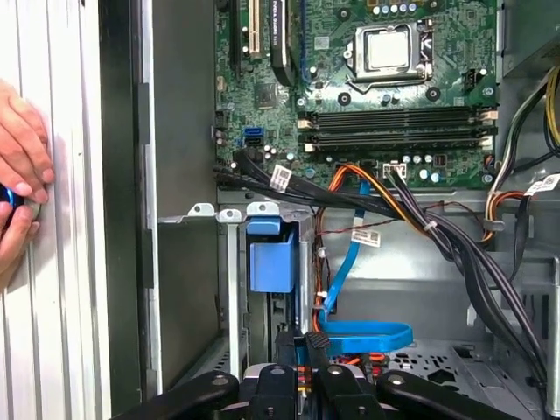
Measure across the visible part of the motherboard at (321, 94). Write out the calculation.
Actual size ~ 24.6 cm
Edge pixels: (216, 94), (496, 94)
Apparent size = 496 - 216 = 280 px
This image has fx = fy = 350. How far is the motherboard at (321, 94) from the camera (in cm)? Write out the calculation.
Distance from the camera = focal length * actual size / apparent size = 350 * 24.6 / 280 = 30.8 cm
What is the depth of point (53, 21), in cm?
38.3
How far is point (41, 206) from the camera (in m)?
0.395
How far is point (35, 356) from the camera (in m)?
0.403
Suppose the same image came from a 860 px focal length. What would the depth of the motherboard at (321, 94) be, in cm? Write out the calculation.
Distance from the camera = focal length * actual size / apparent size = 860 * 24.6 / 280 = 75.6 cm
